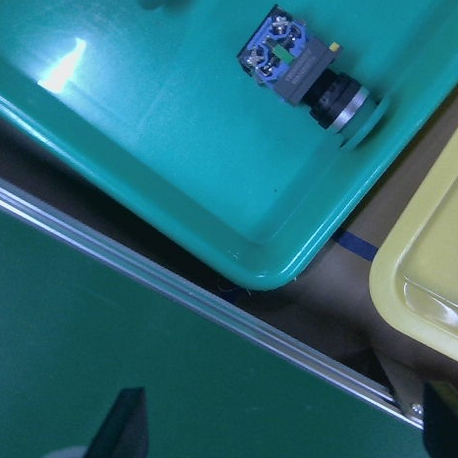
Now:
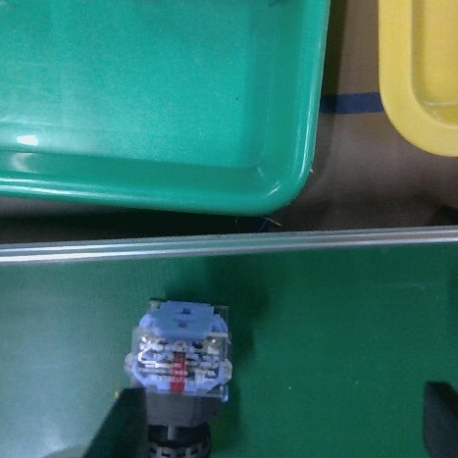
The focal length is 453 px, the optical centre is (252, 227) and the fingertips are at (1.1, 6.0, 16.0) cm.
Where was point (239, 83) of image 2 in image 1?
[283, 182]
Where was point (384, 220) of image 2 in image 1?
[325, 334]
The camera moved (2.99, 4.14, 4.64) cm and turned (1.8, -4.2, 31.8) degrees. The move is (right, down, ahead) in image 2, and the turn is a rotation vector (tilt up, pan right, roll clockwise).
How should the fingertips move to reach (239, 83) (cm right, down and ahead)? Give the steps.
Match in image 1: (283, 182)
Lens distortion: small
Without the rotation = (283, 182) rotated by (-1.8, 4.2, -31.8) degrees = (290, 177)
Shift in y = 177 - 83 = 94 px
Pixels from centre = 177 - 227 = -50 px
Depth = (focal length * move down - pixels from centre * move ahead) / shift = (453 * 4.14 - (-50) * 4.64) / 94 = (1875.42 - (-232)) / 94 = 2107.42 / 94 = 22.4 cm
Right of the camera = (x - centre x) * depth / focal length = (239 - 252) * 22.4 / 453 = -0.6 cm
Down from the camera = (y - centre y) * depth / focal length = (83 - 227) * 22.4 / 453 = -7.1 cm
From the fingertips = (right, down, depth) - fingertips = (-0.6, -7.1, 22.4) - (1.1, 6.0, 16.0) = (-1.7, -13.1, 6.4) cm
Is that point where the fingertips would close? no
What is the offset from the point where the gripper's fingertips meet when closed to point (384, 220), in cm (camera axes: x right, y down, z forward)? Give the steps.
Match in image 1: (325, 334)
Lens distortion: small
Without the rotation = (325, 334) rotated by (-1.8, 4.2, -31.8) degrees = (409, 285)
Shift in y = 285 - 220 = 65 px
Pixels from centre = 285 - 227 = 58 px
Depth = (focal length * move down - pixels from centre * move ahead) / shift = (453 * 4.14 - 58 * 4.64) / 65 = (1875.42 - 269.12) / 65 = 1606.3 / 65 = 24.7 cm
Right of the camera = (x - centre x) * depth / focal length = (384 - 252) * 24.7 / 453 = 7.2 cm
Down from the camera = (y - centre y) * depth / focal length = (220 - 227) * 24.7 / 453 = -0.4 cm
From the fingertips = (right, down, depth) - fingertips = (7.2, -0.4, 24.7) - (1.1, 6.0, 16.0) = (6.1, -6.4, 8.7) cm
Is that point where the fingertips would close? no
